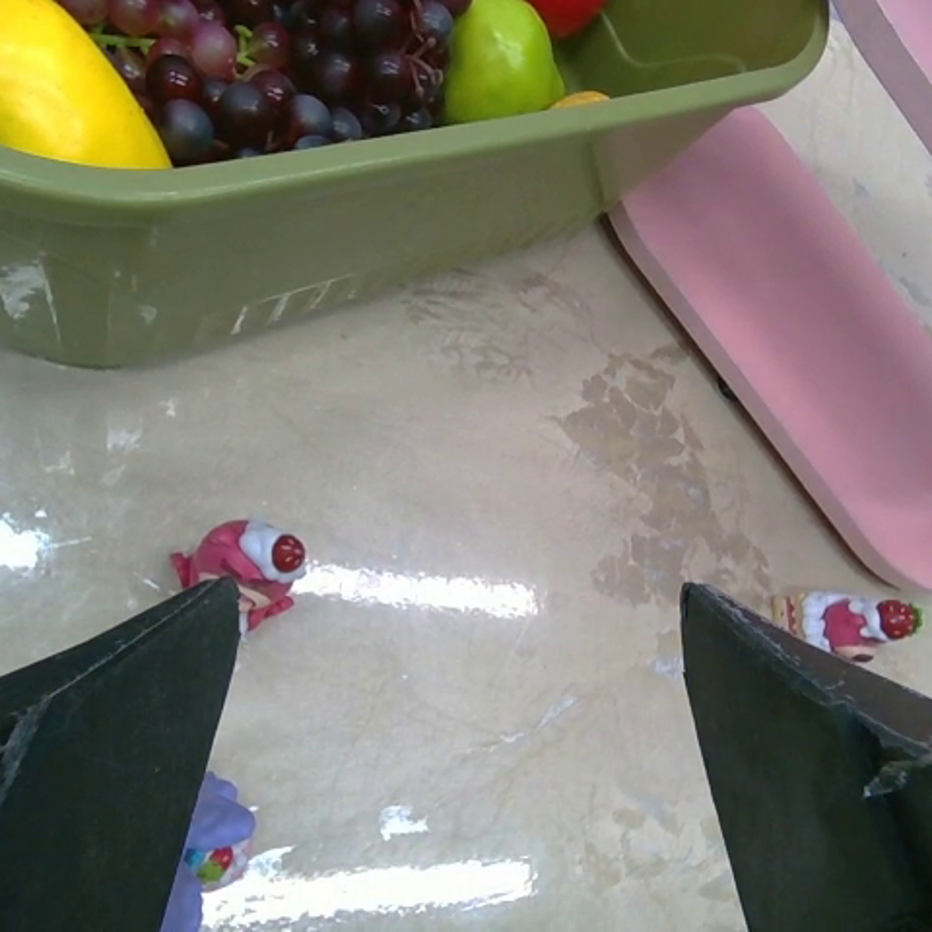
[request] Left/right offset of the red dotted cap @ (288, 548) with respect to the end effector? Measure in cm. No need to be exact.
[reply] 7 cm to the left
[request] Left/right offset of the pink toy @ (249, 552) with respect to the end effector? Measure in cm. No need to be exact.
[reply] 8 cm to the left
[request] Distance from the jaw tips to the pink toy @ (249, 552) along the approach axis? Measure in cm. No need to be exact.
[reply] around 8 cm
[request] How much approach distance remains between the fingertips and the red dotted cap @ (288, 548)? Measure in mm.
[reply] around 78 mm
